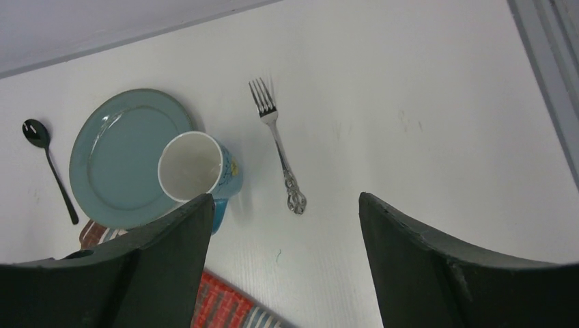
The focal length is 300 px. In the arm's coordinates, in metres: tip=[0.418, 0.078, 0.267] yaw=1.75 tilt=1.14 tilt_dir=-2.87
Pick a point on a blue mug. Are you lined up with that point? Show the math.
Blue mug: pixel (198, 167)
Going straight down, the gripper lands at: (325, 223)
Gap right in the image ~ -0.170 m
Gap up in the image ~ 0.076 m
Image right, in the arm's axes = (cos(yaw), sin(yaw)) = (cos(1.75), sin(1.75)) = (-0.178, 0.984)
Image up, in the arm's axes = (-sin(yaw), cos(yaw)) = (-0.984, -0.178)
Move = gap right * image right + gap up * image up = -0.170 * (-0.178, 0.984) + 0.076 * (-0.984, -0.178) = (-0.045, -0.181) m
New position = tip + move = (0.418, 0.078) + (-0.045, -0.181) = (0.373, -0.103) m
Distance to move = sqrt((-0.045)**2 + (-0.181)**2) = 0.187 m
Lined up (within 0.02 m)? 0.187 >= 0.02, so no
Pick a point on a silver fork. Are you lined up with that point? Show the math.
Silver fork: pixel (278, 147)
Going straight down, the gripper lands at: (325, 223)
Gap right in the image ~ -0.063 m
Gap up in the image ~ 0.107 m
Image right, in the arm's axes = (cos(yaw), sin(yaw)) = (cos(1.75), sin(1.75)) = (-0.178, 0.984)
Image up, in the arm's axes = (-sin(yaw), cos(yaw)) = (-0.984, -0.178)
Move = gap right * image right + gap up * image up = -0.063 * (-0.178, 0.984) + 0.107 * (-0.984, -0.178) = (-0.094, -0.081) m
New position = tip + move = (0.418, 0.078) + (-0.094, -0.081) = (0.324, -0.003) m
Distance to move = sqrt((-0.094)**2 + (-0.081)**2) = 0.124 m
Lined up (within 0.02 m)? 0.124 >= 0.02, so no
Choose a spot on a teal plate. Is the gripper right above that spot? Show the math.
Teal plate: pixel (115, 157)
Going straight down, the gripper lands at: (325, 223)
Gap right in the image ~ -0.330 m
Gap up in the image ~ 0.107 m
Image right, in the arm's axes = (cos(yaw), sin(yaw)) = (cos(1.75), sin(1.75)) = (-0.178, 0.984)
Image up, in the arm's axes = (-sin(yaw), cos(yaw)) = (-0.984, -0.178)
Move = gap right * image right + gap up * image up = -0.330 * (-0.178, 0.984) + 0.107 * (-0.984, -0.178) = (-0.047, -0.344) m
New position = tip + move = (0.418, 0.078) + (-0.047, -0.344) = (0.371, -0.266) m
Distance to move = sqrt((-0.047)**2 + (-0.344)**2) = 0.347 m
Lined up (within 0.02 m)? 0.347 >= 0.02, so no
